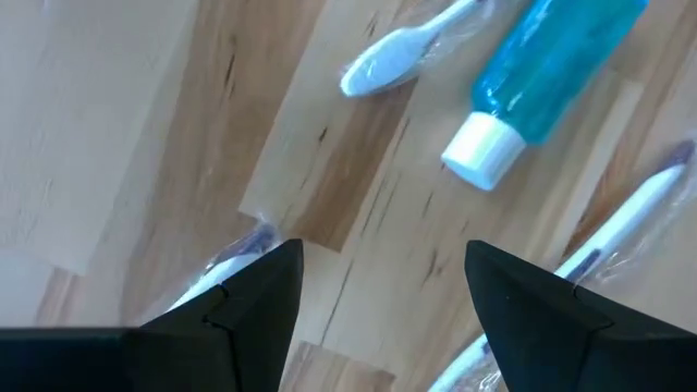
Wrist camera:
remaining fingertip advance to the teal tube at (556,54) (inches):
1.4
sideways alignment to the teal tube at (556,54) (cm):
6.2 right
